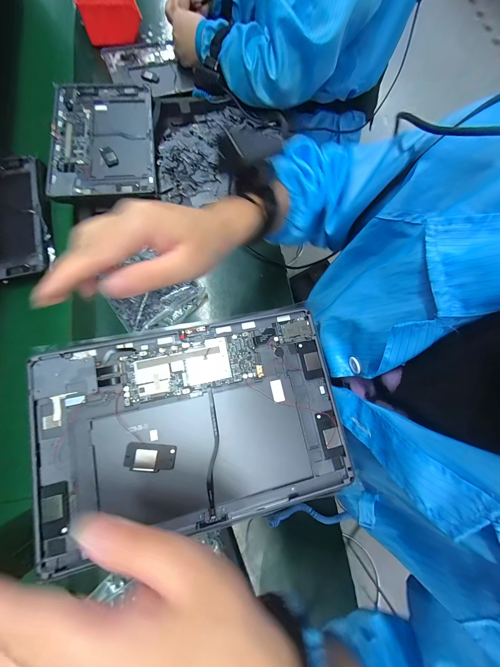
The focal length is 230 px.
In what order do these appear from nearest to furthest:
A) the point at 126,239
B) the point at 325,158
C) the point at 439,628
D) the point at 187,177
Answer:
1. the point at 126,239
2. the point at 439,628
3. the point at 325,158
4. the point at 187,177

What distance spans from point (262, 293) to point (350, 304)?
8.53 inches

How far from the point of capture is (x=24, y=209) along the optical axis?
42.2cm

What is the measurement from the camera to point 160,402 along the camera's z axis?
0.202 meters

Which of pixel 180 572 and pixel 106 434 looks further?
pixel 106 434

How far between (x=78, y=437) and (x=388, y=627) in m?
0.320

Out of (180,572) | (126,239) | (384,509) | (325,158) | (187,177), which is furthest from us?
(187,177)

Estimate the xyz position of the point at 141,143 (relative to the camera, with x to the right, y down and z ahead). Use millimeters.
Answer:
(-193, -337, 406)

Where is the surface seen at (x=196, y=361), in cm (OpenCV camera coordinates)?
(-4.9, 2.6, 21.1)

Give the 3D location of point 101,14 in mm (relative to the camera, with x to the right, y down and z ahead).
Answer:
(-328, -706, 505)

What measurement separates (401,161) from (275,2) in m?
0.412

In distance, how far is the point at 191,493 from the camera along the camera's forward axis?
191mm

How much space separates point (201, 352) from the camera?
212mm

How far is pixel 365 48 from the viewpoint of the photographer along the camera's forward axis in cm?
54.3

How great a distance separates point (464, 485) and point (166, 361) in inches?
9.06

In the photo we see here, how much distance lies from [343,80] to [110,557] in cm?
97.8

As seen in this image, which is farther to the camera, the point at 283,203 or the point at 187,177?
the point at 187,177

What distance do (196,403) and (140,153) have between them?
446 millimetres

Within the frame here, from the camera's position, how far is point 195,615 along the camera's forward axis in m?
0.107

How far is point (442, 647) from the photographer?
0.533ft

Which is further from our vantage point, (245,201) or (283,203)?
(283,203)

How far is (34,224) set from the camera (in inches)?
16.36

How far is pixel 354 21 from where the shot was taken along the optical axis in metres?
0.403
